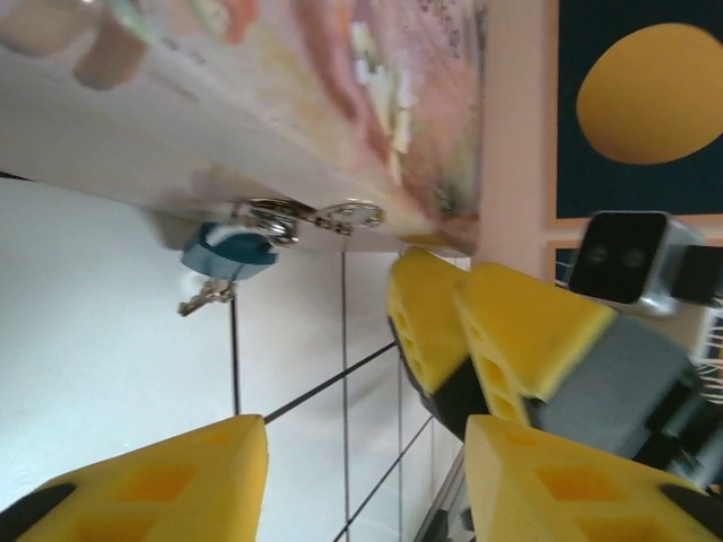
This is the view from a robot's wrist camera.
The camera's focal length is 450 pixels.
Can you tell me which is farther away, pixel 385,358 or the spot at 207,297? Format: JSON
Answer:
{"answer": "pixel 385,358"}
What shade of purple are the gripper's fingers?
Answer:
They aren't purple; they're yellow.
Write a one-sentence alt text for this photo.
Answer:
Yellow gripper fingers reach over a white tiled surface near a small blue-teal item with metal hardware and a pink painted surface.
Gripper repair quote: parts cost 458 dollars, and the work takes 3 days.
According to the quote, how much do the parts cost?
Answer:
458 dollars
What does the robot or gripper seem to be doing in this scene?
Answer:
Handling a small item with a metal clasp
